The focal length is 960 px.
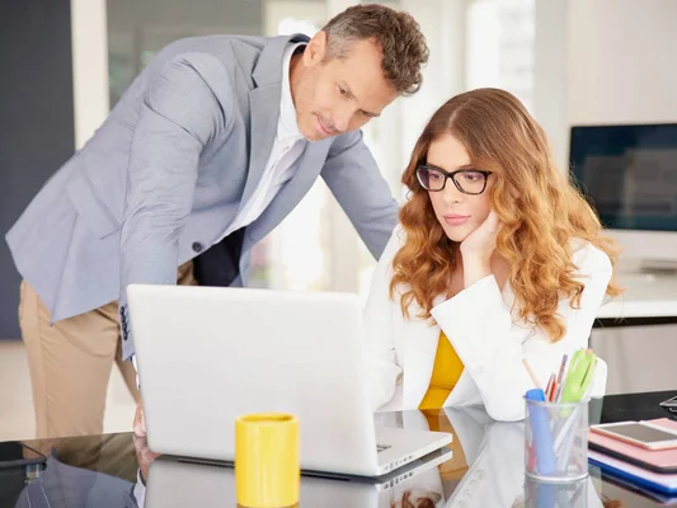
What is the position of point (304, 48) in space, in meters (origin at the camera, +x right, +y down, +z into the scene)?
(-0.08, -0.47, 2.21)

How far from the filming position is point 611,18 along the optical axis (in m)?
4.09

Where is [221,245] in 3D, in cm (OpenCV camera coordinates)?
(-29, -2, 239)

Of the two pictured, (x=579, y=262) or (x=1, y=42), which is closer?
(x=579, y=262)

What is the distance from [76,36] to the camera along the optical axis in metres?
4.10

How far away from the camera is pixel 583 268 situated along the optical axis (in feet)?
6.09

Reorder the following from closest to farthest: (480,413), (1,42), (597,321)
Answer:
(480,413)
(597,321)
(1,42)

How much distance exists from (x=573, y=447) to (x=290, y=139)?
3.87 ft

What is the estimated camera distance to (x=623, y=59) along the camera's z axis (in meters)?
4.01

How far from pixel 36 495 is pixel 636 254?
2866 mm

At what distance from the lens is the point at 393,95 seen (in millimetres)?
1995

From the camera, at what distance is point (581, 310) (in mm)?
1799

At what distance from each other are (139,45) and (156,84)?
2373 millimetres

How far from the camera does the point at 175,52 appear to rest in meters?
2.19

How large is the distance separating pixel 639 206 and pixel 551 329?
6.58ft

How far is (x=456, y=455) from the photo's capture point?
1.34 meters

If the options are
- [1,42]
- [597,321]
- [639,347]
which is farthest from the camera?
[1,42]

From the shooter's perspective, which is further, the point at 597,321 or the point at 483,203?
the point at 597,321

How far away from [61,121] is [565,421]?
19.9 ft

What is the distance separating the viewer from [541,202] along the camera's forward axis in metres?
1.86

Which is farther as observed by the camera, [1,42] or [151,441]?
[1,42]

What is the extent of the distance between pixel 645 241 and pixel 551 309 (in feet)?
6.37

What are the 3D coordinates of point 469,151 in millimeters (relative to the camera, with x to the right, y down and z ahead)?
(254, -199, 1862)
